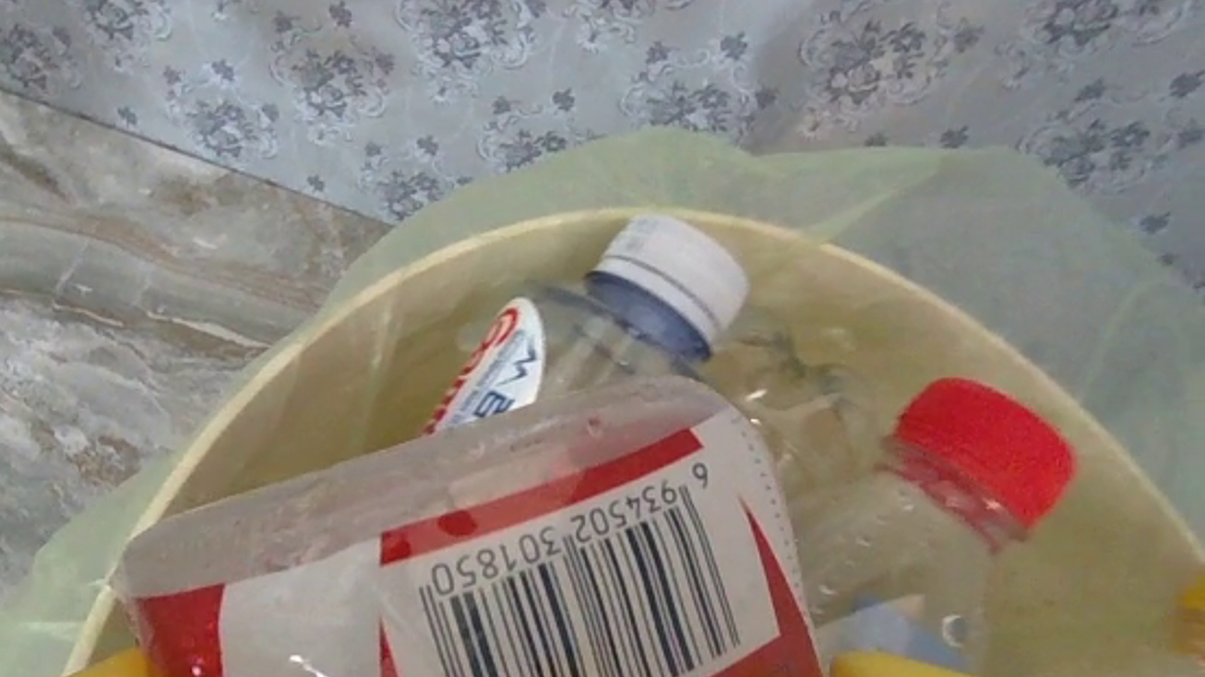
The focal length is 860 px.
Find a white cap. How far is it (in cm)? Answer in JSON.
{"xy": [677, 265], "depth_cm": 16.3}
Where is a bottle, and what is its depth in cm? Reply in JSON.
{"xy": [896, 551], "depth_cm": 16.0}
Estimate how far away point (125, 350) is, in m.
0.457
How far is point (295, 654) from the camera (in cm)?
7.3
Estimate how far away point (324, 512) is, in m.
0.083
